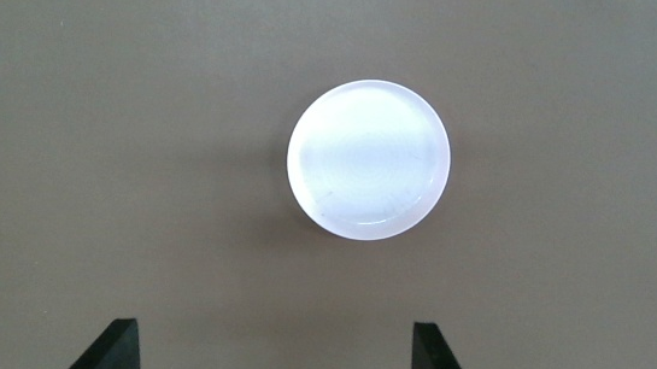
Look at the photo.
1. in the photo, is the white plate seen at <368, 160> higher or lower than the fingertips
In the photo, the white plate seen at <368, 160> appears higher than the fingertips.
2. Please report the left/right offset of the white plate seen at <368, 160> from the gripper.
It comes to 8.2 cm right.
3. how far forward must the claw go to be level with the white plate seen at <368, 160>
Approximately 38.5 cm.
